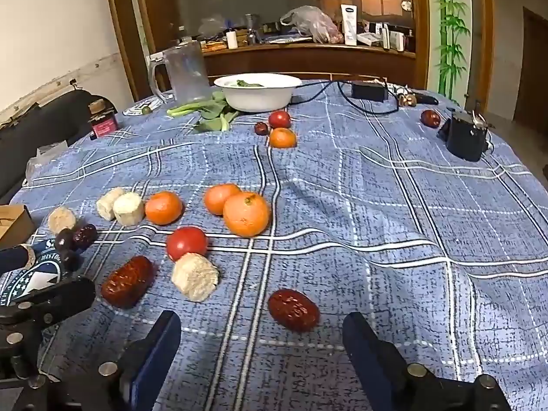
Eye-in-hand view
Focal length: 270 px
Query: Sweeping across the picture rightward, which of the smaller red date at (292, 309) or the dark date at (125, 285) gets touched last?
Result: The smaller red date.
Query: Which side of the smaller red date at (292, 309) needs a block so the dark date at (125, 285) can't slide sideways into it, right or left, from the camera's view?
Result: Left.
